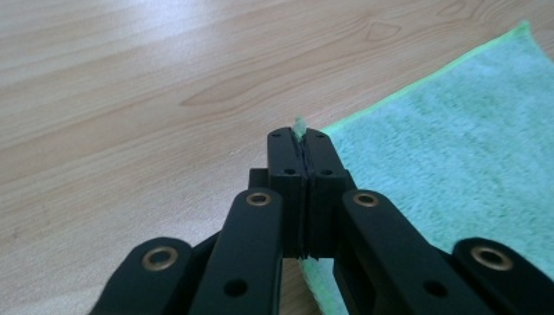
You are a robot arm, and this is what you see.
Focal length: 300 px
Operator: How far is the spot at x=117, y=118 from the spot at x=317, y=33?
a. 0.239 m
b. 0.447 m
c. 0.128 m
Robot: c.
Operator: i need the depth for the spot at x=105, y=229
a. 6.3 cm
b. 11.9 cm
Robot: b.
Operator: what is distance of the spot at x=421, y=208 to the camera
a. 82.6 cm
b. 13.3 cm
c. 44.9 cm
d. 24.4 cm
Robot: b.
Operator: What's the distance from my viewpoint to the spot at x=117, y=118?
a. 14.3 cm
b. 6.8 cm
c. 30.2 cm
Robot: a.
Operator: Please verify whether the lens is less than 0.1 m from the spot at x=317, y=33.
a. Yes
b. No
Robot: b.
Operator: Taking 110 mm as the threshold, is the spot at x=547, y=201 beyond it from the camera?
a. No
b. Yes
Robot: b.
